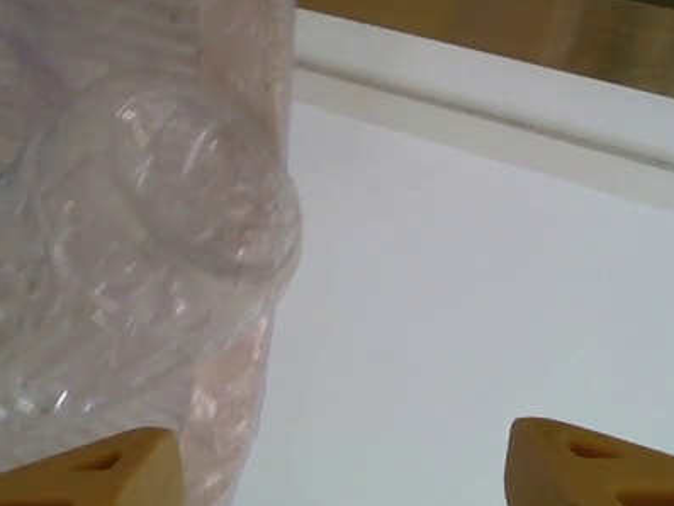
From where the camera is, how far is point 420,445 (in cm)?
52.7

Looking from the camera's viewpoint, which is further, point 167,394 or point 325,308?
point 325,308

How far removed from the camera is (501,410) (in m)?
0.486

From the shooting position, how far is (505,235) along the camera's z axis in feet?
1.445

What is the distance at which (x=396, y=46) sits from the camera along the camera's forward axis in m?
0.425

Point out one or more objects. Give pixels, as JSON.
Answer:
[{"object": "clear bottle", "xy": [85, 282]}]

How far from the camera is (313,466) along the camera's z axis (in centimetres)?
58.0

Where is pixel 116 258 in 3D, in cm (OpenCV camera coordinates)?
(-6.2, 0.2, 18.7)

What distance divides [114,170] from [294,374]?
400 mm

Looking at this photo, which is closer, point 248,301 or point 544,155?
point 248,301

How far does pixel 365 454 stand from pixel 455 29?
34.1 centimetres

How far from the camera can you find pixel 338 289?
508 mm

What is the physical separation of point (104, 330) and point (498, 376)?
1.124ft

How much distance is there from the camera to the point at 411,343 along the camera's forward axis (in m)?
0.498

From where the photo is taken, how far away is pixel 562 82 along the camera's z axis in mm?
392

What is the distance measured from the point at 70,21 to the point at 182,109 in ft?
0.108

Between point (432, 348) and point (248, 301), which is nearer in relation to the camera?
point (248, 301)

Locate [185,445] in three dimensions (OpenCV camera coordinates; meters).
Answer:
(-0.046, 0.058, 0.204)
